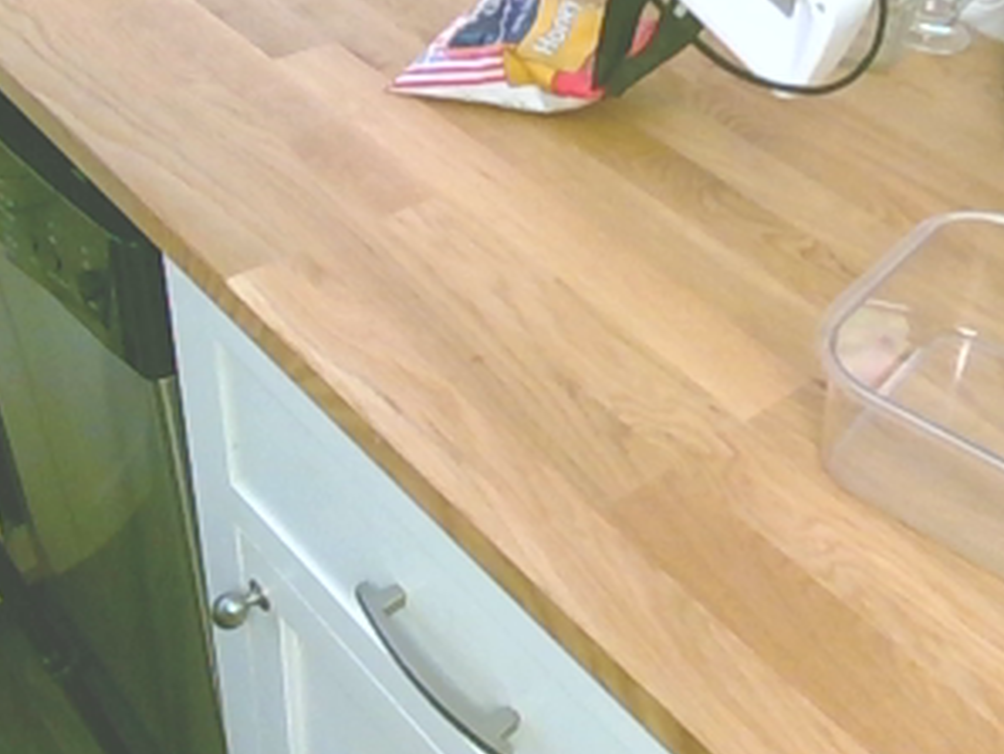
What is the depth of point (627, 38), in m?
0.78
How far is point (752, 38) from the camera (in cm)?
70.1
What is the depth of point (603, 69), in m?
0.80
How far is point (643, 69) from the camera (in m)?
0.77
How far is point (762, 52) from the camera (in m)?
0.70
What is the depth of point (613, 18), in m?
0.77
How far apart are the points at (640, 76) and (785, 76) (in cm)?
10.6
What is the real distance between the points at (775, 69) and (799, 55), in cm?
2.0
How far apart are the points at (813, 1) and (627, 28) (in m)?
0.14
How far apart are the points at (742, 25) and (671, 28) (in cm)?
5.4
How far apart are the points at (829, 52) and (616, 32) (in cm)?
14.0
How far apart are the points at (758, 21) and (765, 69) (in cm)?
2.6
